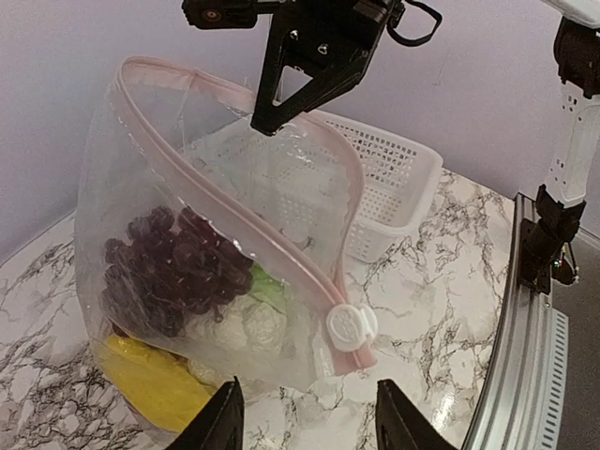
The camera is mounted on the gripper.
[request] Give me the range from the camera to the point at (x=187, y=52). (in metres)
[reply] 0.581 metres
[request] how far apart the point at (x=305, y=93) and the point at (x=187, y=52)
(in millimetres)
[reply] 564 millimetres
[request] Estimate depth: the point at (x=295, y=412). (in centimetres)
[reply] 29.5 centimetres
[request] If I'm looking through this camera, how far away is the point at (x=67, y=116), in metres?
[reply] 0.424 metres
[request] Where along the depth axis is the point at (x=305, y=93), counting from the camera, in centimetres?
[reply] 18.0 centimetres
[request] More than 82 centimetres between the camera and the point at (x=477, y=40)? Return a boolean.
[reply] false
